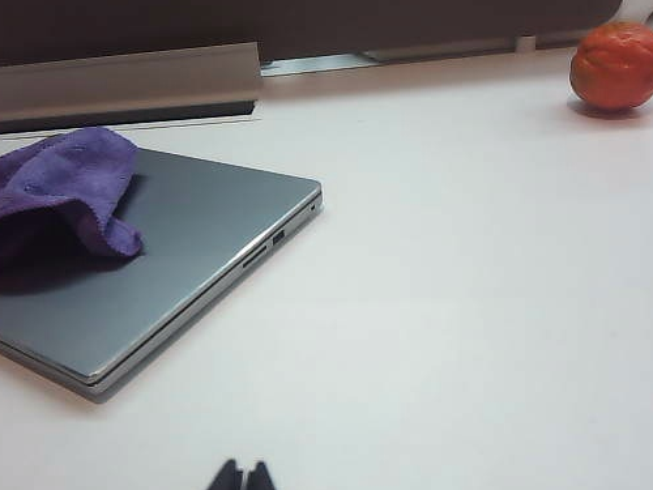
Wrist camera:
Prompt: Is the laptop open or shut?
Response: Shut

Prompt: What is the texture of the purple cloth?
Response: The purple cloth looks soft and fuzzy.

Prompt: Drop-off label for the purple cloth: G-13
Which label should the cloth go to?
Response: G-13

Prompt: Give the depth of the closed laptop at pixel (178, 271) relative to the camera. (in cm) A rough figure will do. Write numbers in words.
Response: Thirty-six centimetres.

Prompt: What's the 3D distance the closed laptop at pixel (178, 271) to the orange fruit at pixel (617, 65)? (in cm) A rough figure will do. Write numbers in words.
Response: Forty centimetres.

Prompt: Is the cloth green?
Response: No, the cloth is purple.

